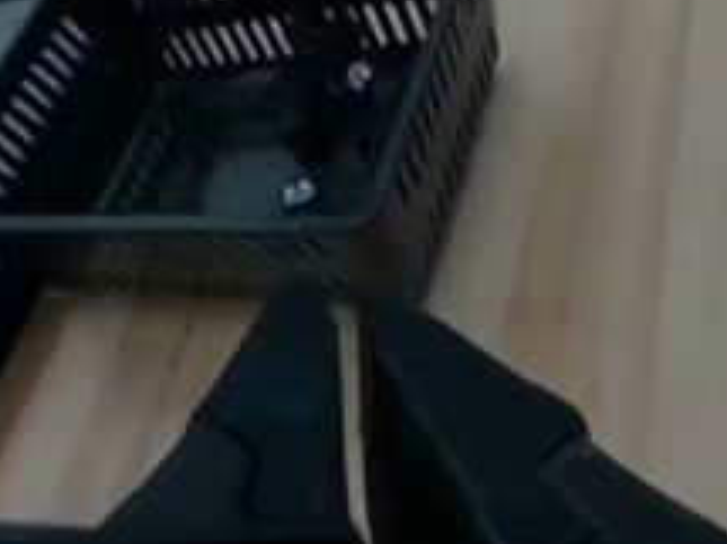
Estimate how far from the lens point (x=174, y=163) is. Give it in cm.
34.9 cm.
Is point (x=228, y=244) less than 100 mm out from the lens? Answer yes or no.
no
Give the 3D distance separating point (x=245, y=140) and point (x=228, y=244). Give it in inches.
The distance is about 3.6 in.
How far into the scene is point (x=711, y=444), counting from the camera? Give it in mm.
It's about 225 mm away.
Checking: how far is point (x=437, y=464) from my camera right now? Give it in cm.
I'd say 7.9 cm.
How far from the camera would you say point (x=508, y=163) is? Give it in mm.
Somewhere near 289 mm.
